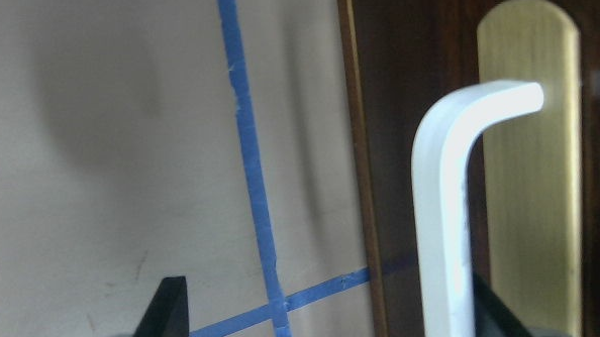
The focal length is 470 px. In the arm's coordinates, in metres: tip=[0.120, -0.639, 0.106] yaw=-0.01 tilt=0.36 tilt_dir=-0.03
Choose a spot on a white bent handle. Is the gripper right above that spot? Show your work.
White bent handle: pixel (442, 220)
Where the gripper would land: (233, 203)
Offset right in the image ~ 0.026 m
Offset up in the image ~ 0.030 m (measured parallel to the ground, though from here the point appears below the landing spot)
Image right, in the arm's axes = (cos(yaw), sin(yaw)) = (cos(-0.01), sin(-0.01)) = (1.000, -0.010)
Image up, in the arm's axes = (-sin(yaw), cos(yaw)) = (0.010, 1.000)
Move = offset right * image right + offset up * image up = 0.026 * (1.000, -0.010) + 0.030 * (0.010, 1.000) = (0.026, 0.030) m
Goal = tip + move = (0.120, -0.639) + (0.026, 0.030) = (0.146, -0.609) m
Length of the move = sqrt(0.026**2 + 0.030**2) = 0.040 m
Lined up (within 0.02 m)? 0.040 >= 0.02, so no
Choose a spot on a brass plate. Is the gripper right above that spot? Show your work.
Brass plate: pixel (530, 179)
Where the gripper would land: (233, 203)
Offset right in the image ~ 0.057 m
Offset up in the image ~ 0.040 m
Image right, in the arm's axes = (cos(yaw), sin(yaw)) = (cos(-0.01), sin(-0.01)) = (1.000, -0.010)
Image up, in the arm's axes = (-sin(yaw), cos(yaw)) = (0.010, 1.000)
Move = offset right * image right + offset up * image up = 0.057 * (1.000, -0.010) + 0.040 * (0.010, 1.000) = (0.057, 0.039) m
Goal = tip + move = (0.120, -0.639) + (0.057, 0.039) = (0.177, -0.600) m
Length of the move = sqrt(0.057**2 + 0.039**2) = 0.069 m
Lined up (within 0.02 m)? 0.069 >= 0.02, so no
